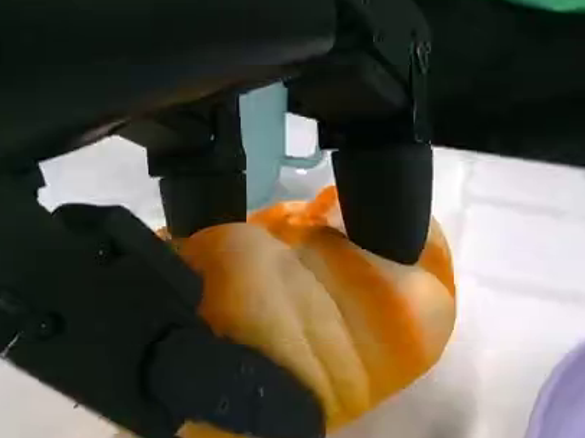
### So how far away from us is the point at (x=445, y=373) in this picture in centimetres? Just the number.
20.9

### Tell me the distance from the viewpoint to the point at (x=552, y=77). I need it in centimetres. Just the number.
54.9

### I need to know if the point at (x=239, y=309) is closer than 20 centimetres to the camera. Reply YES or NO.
YES.

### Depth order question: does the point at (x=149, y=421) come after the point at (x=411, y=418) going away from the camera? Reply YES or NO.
NO.

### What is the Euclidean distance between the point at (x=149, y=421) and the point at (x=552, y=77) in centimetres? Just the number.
56.4

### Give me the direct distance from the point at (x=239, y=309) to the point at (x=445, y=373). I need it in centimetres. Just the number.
12.1

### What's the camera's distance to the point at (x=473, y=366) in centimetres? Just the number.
21.2

